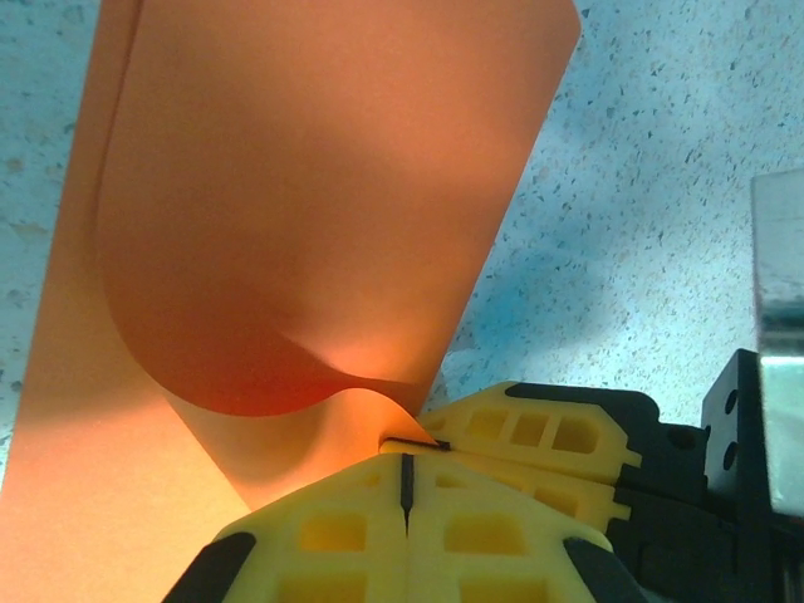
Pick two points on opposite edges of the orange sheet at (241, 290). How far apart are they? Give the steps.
Physical span ~ 9.6 cm
Endpoints: (52, 251), (450, 334)
Apparent span = sqrt((450 - 52)**2 + (334 - 251)**2) = 407 px
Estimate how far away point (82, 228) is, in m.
0.079
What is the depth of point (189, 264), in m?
0.091
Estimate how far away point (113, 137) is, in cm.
7.7
